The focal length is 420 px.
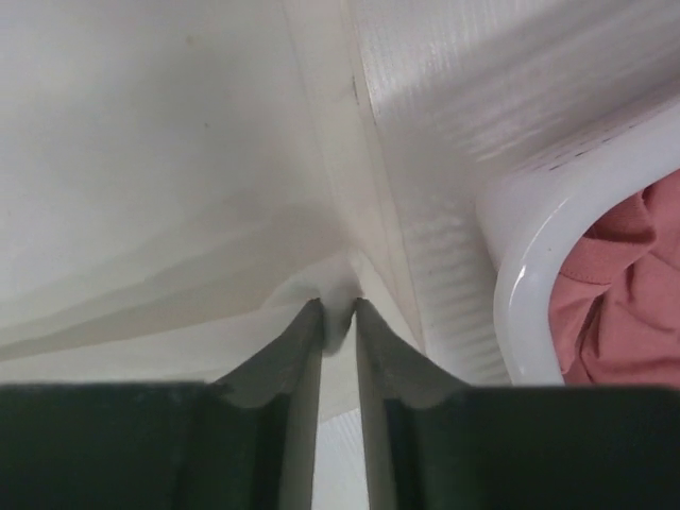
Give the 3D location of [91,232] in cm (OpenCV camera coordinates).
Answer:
(-11.6, -1.2, 19.2)

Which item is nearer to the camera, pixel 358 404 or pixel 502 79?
pixel 502 79

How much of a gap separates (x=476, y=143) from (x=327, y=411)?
0.548 feet

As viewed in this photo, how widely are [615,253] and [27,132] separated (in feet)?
0.796

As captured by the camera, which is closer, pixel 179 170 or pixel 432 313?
pixel 179 170

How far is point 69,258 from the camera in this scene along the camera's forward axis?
194 mm

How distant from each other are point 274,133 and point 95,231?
0.095 metres

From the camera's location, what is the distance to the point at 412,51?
180 millimetres

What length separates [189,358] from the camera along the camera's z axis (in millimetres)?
219

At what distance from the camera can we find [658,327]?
0.205m

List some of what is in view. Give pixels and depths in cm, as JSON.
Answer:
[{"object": "salmon-pink t-shirt", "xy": [627, 298], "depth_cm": 20.0}, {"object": "cream cloth", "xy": [213, 159], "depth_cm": 18.8}]

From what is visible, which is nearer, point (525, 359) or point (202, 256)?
point (525, 359)

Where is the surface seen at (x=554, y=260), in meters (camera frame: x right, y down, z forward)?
(0.049, 0.001, 0.096)

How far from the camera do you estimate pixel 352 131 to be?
0.189 m

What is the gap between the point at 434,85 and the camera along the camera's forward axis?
18.6cm

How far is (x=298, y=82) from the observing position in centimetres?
18.0

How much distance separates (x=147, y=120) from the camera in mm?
180

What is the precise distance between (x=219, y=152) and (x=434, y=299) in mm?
131
